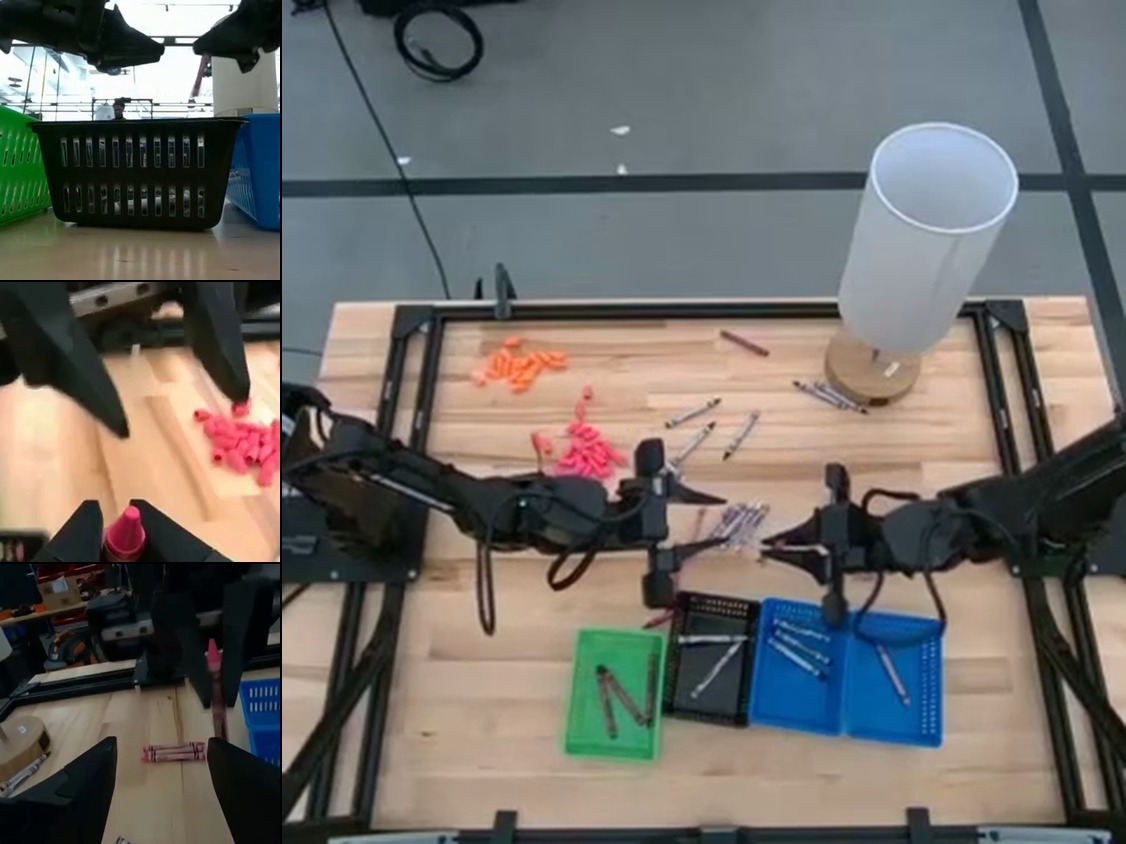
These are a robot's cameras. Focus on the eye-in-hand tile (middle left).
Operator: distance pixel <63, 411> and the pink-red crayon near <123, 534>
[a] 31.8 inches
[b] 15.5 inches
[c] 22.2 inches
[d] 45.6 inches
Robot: [b] 15.5 inches
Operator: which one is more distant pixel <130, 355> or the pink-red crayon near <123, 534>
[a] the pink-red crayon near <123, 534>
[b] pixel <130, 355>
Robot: [b] pixel <130, 355>
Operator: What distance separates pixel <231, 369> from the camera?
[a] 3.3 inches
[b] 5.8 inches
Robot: [b] 5.8 inches
